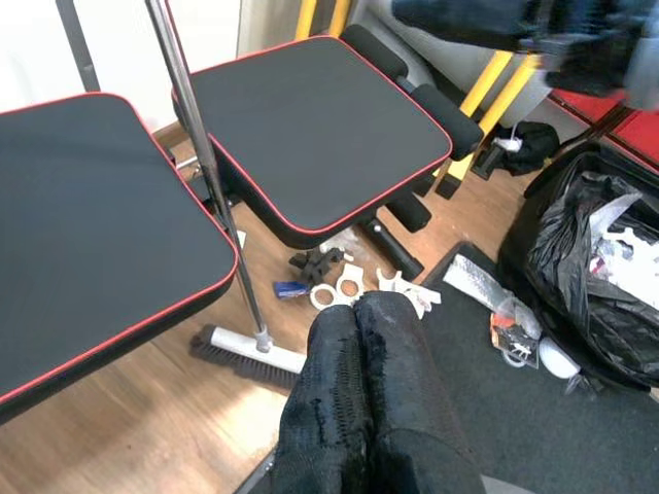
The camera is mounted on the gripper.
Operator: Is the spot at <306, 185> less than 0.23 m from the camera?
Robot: No
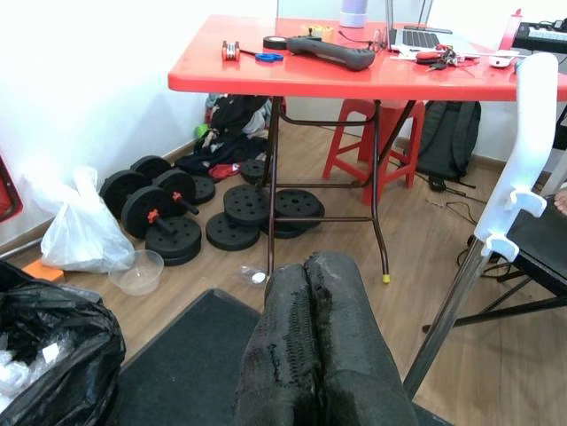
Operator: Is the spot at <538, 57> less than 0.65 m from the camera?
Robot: Yes
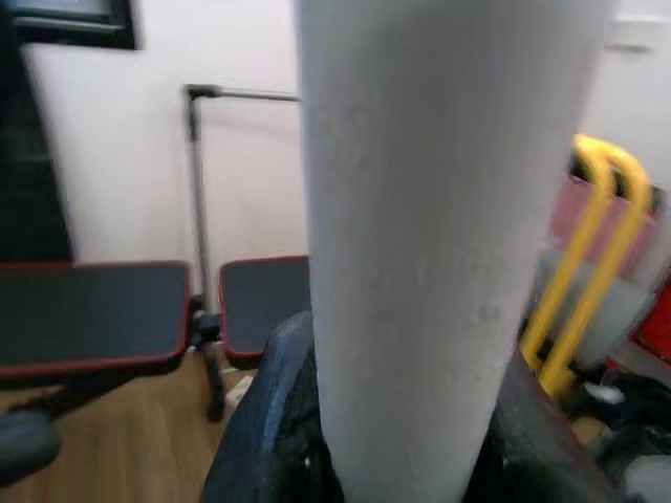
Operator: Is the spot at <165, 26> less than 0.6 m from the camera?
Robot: No
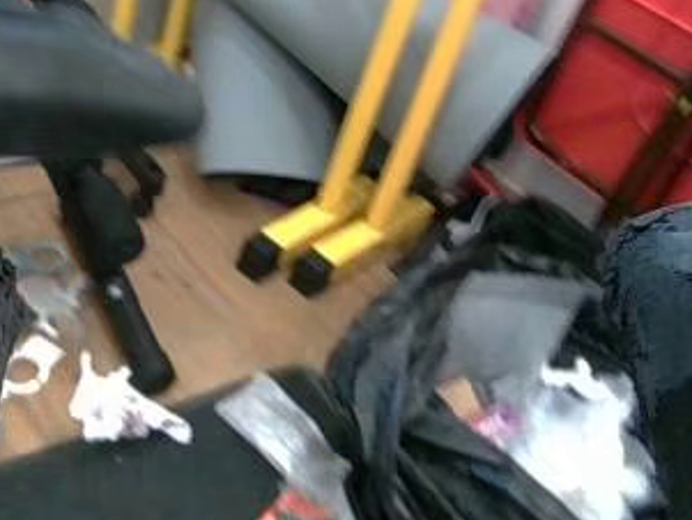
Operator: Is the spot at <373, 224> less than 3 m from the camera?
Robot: Yes
